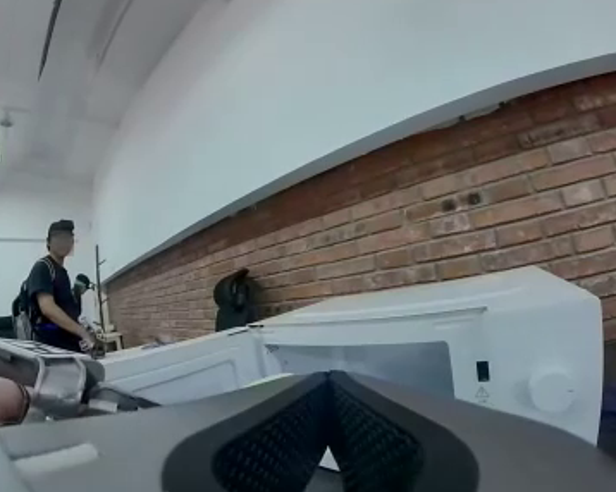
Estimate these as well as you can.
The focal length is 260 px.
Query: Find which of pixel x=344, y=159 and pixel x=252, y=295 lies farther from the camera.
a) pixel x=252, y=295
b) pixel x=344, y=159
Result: a
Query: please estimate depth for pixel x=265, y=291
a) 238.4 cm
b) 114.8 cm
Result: b
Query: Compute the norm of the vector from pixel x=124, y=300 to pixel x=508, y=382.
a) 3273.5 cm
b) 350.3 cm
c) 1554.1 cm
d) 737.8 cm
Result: b
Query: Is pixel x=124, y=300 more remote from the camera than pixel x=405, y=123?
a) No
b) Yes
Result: b
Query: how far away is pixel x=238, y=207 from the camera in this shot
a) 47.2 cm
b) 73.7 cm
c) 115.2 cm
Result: c
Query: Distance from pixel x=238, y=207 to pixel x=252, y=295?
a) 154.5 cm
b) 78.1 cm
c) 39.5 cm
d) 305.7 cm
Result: c
